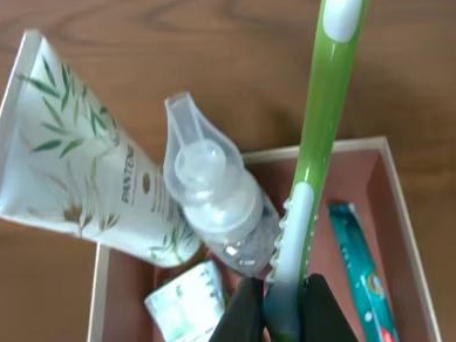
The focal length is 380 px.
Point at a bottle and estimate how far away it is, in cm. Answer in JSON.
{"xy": [229, 209], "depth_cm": 19.4}
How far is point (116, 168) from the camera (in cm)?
18.6
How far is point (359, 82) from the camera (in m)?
0.375
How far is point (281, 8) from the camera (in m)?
0.423
